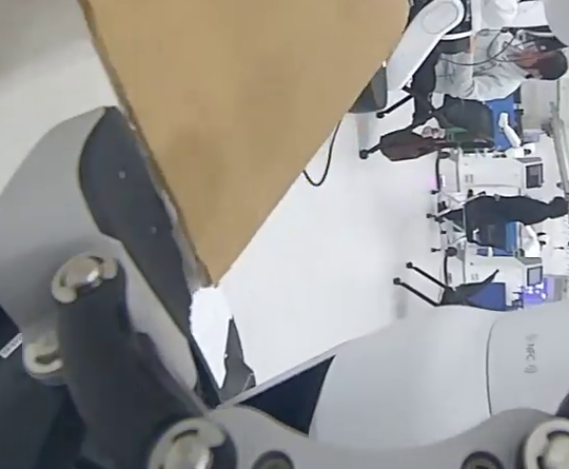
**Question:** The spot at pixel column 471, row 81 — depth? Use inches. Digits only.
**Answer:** 87.3

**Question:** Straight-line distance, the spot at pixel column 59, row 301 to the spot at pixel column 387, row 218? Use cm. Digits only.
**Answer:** 342.0

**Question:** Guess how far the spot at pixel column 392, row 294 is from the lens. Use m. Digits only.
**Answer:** 3.597

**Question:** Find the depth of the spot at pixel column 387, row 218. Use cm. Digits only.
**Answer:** 342.7

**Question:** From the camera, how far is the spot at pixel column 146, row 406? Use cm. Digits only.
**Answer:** 7.6

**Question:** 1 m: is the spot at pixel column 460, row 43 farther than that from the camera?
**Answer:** Yes

